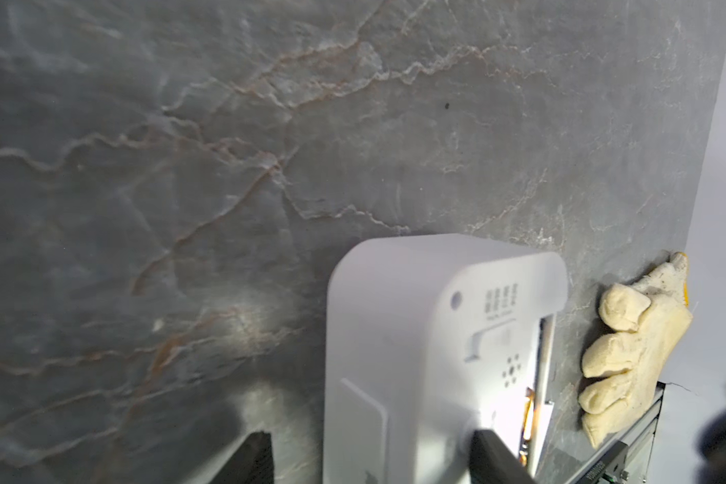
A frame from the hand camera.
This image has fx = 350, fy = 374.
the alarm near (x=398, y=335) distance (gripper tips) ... 3.7 cm
